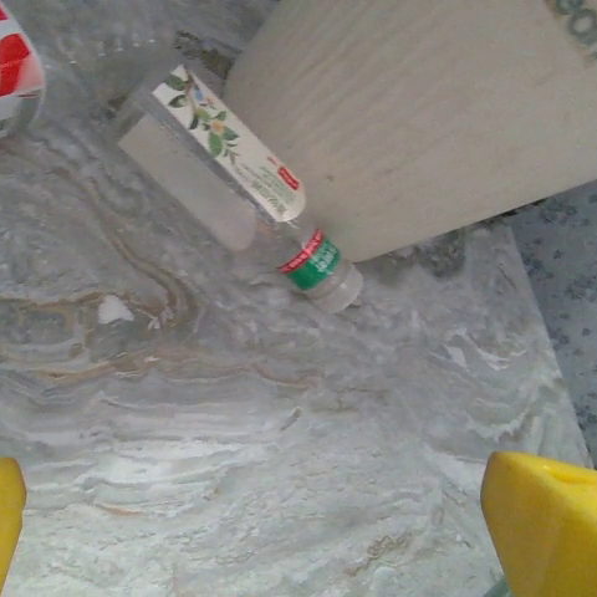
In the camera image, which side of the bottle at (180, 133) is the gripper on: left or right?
right
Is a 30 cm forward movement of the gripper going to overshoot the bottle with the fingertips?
Yep.
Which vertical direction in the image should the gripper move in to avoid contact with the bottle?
down
